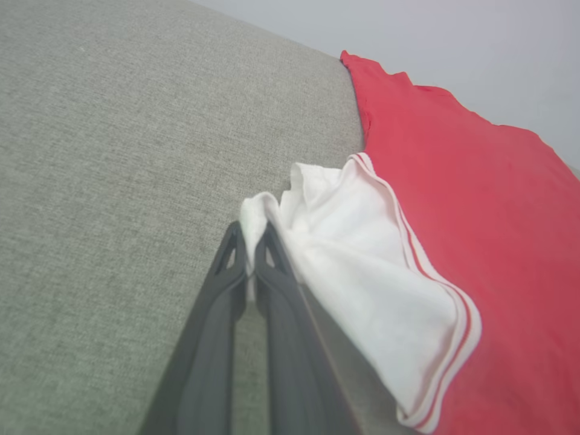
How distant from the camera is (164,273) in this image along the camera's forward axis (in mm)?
126

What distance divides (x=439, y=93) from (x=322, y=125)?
0.25 m

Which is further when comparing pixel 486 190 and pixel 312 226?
pixel 486 190

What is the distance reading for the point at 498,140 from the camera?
343mm

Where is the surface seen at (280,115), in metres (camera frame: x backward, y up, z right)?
(-0.222, 0.077, -0.007)

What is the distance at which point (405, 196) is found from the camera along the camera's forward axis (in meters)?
0.22

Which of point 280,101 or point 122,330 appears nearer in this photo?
point 122,330

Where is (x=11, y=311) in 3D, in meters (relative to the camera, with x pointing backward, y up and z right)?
(-0.098, -0.035, -0.104)

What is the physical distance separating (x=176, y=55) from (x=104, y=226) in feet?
0.56

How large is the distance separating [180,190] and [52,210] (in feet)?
0.19

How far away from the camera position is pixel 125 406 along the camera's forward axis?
99 millimetres

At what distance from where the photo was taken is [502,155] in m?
0.32

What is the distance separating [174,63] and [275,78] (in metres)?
0.09

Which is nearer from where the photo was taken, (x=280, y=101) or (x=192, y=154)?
(x=192, y=154)

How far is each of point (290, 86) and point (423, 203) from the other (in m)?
0.15

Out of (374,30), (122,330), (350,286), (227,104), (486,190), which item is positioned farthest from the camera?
(374,30)

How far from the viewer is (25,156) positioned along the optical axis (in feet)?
0.42

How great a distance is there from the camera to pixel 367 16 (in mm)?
515

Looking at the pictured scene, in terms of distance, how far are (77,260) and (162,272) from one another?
3.5cm

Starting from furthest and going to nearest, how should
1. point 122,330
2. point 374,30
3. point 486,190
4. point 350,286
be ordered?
point 374,30, point 486,190, point 350,286, point 122,330

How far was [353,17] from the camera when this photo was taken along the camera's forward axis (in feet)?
1.70

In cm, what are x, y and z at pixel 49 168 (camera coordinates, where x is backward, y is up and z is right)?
(-13.0, 2.4, -11.6)

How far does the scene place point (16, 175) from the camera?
0.400 feet
